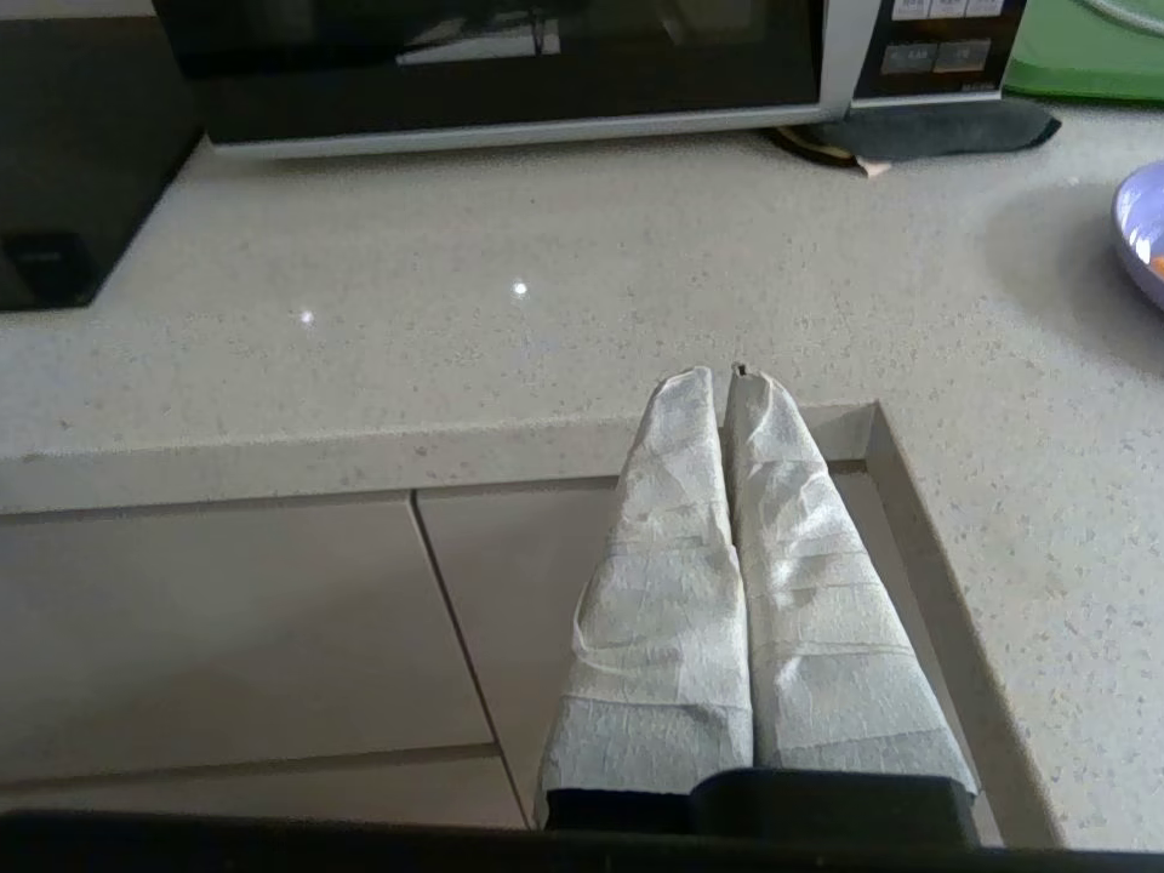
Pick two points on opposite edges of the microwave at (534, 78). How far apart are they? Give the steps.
Physical size ≈ 47.1 cm
Edge pixels: (186, 78), (1002, 78)
Size in pixels = 1002 - 186 = 816 px
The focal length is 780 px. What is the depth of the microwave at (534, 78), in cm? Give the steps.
Depth = focal length · physical size / size in pixels = 780 · 47.1 / 816 = 45.0 cm
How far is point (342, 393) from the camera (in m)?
0.353
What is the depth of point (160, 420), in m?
0.341
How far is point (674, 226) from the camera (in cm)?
44.9
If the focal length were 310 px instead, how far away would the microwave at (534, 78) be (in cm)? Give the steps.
Depth = focal length · physical size / size in pixels = 310 · 47.1 / 816 = 17.9 cm
